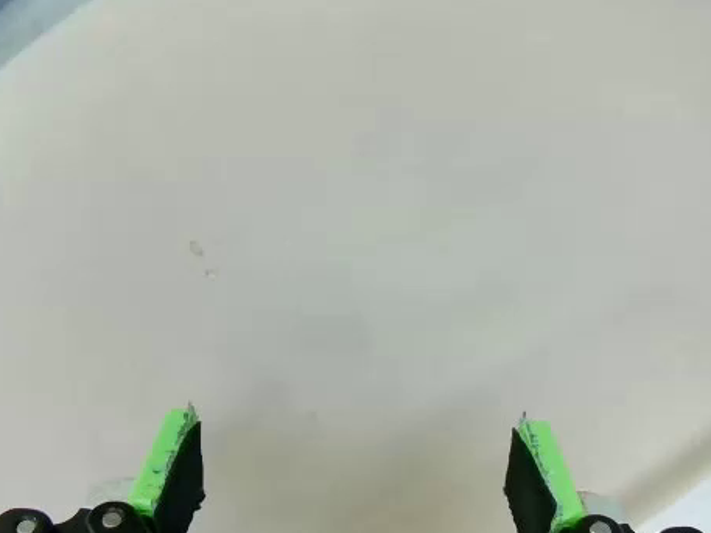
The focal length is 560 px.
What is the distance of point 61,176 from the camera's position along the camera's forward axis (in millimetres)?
271

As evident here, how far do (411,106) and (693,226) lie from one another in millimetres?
146

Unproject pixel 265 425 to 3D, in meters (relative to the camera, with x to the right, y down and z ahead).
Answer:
(-0.040, 0.070, 0.242)

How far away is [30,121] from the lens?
279mm

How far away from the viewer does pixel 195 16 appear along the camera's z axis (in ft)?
0.906

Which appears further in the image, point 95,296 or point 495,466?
point 95,296

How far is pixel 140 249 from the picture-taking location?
260 mm

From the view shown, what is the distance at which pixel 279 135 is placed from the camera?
0.260 metres

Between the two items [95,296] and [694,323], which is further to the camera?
[95,296]

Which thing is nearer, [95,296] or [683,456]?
[683,456]

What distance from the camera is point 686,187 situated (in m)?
0.237

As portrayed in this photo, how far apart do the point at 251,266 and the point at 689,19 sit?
26.6 centimetres

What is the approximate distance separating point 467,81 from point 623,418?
0.170 meters

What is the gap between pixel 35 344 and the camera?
0.259 metres

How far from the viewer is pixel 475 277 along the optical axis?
0.242 metres

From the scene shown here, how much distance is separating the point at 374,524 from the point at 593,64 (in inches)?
9.45

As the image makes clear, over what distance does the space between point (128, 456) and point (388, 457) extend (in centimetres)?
12.4

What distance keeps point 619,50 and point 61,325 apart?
315 millimetres

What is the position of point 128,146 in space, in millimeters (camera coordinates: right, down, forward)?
(-115, -62, 269)

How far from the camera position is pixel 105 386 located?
0.826 feet

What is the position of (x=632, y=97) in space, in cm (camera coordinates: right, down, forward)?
(13.6, -8.4, 24.6)
